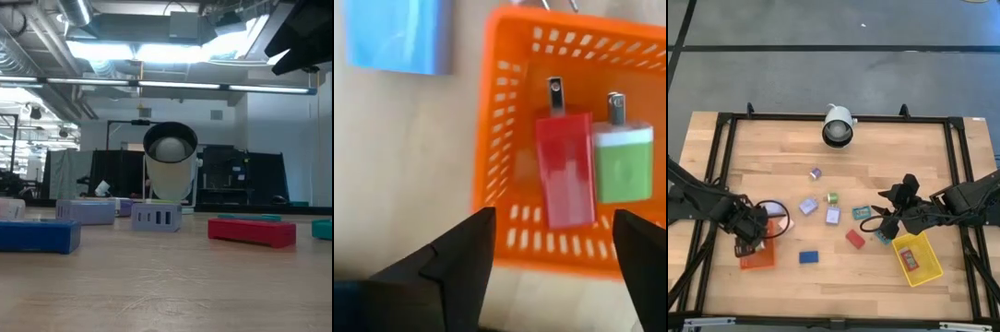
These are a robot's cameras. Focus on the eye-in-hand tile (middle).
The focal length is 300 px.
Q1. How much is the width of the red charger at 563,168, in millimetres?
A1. 26 mm

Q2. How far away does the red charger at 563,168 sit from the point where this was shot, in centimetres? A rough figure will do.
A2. 14 cm

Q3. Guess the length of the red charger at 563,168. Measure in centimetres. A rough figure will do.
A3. 6 cm

